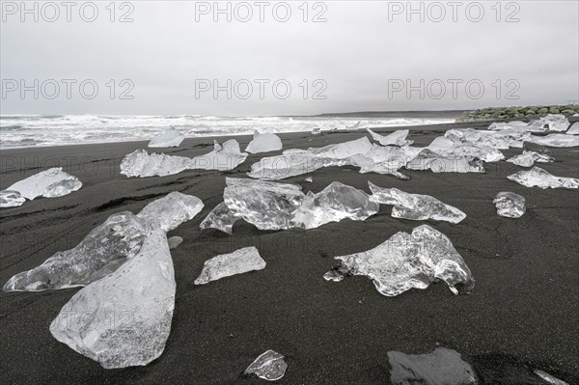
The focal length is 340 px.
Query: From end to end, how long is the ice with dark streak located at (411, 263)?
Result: 55 cm
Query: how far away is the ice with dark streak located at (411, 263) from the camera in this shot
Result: 134 cm
